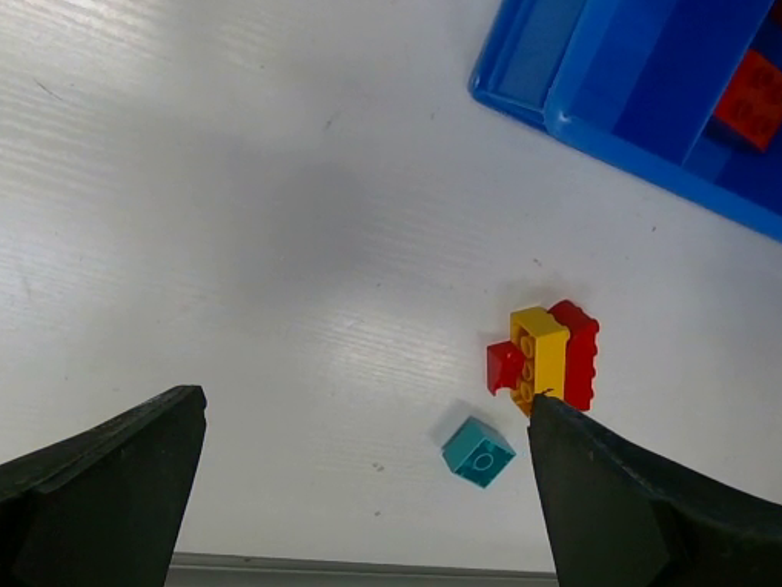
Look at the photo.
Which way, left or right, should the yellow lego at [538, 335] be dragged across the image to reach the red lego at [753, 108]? right
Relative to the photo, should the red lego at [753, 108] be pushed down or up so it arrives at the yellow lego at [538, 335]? down
